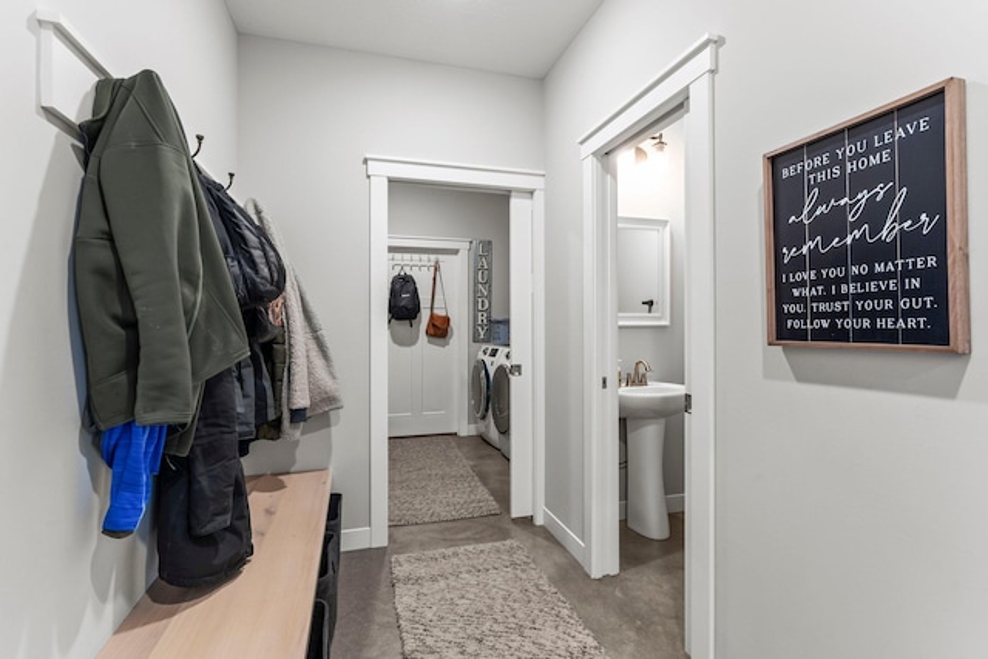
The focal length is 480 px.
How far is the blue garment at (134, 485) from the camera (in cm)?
97.3
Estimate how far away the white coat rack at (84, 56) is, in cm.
87.3
